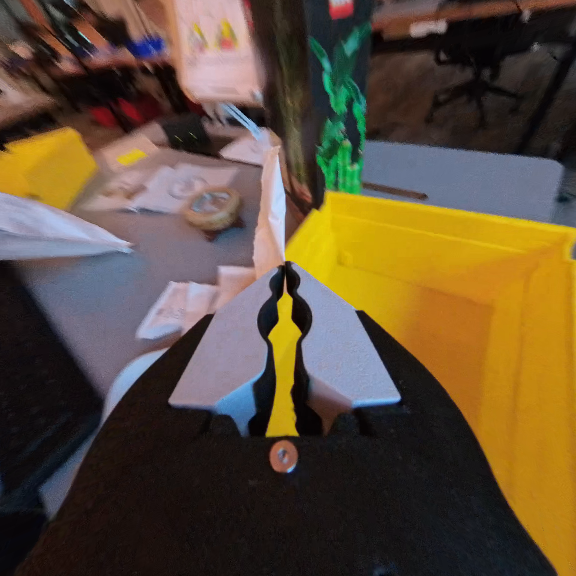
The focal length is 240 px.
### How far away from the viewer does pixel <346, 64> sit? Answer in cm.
22.1 cm.

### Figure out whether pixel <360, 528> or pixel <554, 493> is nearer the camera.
Pixel <360, 528>.

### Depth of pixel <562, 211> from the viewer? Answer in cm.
114.4 cm.

